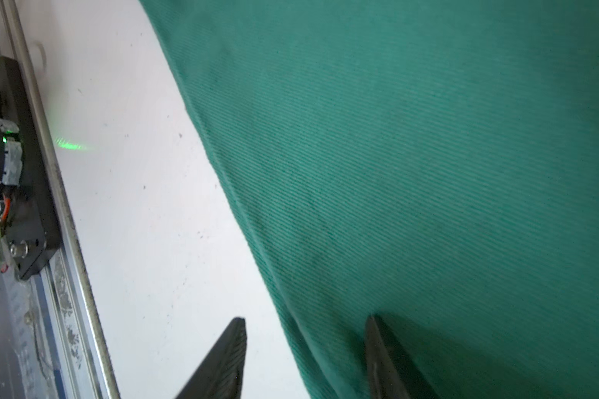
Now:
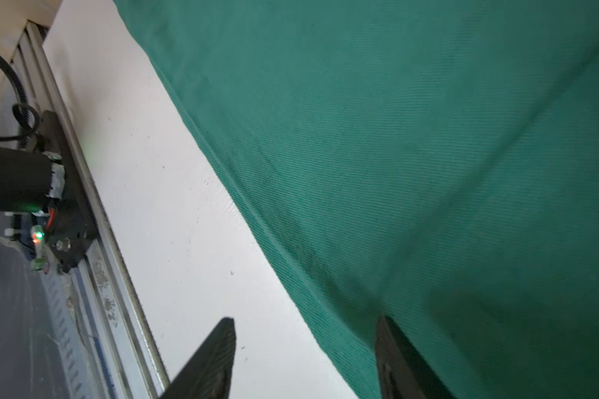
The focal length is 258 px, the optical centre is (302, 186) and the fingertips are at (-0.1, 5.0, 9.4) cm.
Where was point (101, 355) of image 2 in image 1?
[62, 394]
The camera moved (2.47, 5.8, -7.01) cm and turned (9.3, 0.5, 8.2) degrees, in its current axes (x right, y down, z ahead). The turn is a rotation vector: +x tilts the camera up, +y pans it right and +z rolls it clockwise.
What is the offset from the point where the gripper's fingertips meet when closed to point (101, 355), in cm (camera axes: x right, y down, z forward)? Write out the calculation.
Match in image 1: (62, 394)
Lens distortion: small
Corrected for the turn = (62, 394) rotated by (-9.3, -0.5, -8.2) degrees = (55, 518)
Parallax in y = 518 − 355 = 163 px
Pixels from centre = 518 − 186 = 332 px
Depth = (focal length × move down − pixels from centre × move ahead) ÷ parallax = (258 × 5.8 − 332 × (-7.01)) ÷ 163 = (1496.4 − (-2327.32)) ÷ 163 = 3823.72 ÷ 163 = 23.5 cm
Right of the camera ≈ -18.4 cm
Down from the camera ≈ 14.5 cm
From the fingertips = (right, down, depth) − fingertips = (-18.4, 14.5, 23.5) − (-0.1, 5.0, 9.4) = (-18.3, 9.5, 14.1) cm
If I closed now, would that point be between the fingertips? no
